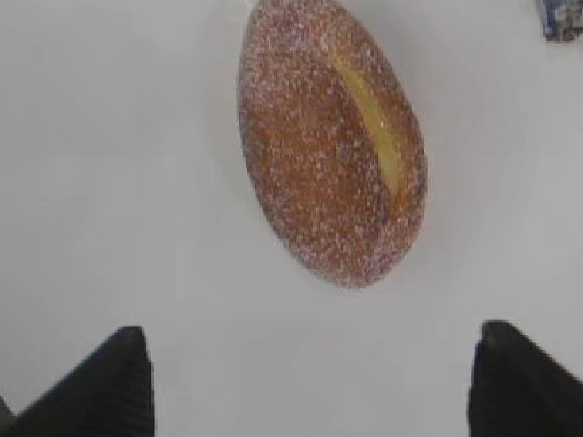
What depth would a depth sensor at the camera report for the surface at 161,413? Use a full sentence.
Along the camera's viewing axis, the surface at 161,413 is 31.3 centimetres out.
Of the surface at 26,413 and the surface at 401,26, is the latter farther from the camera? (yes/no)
yes
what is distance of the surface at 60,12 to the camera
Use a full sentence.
The distance between the lens and the surface at 60,12 is 27.5 centimetres.
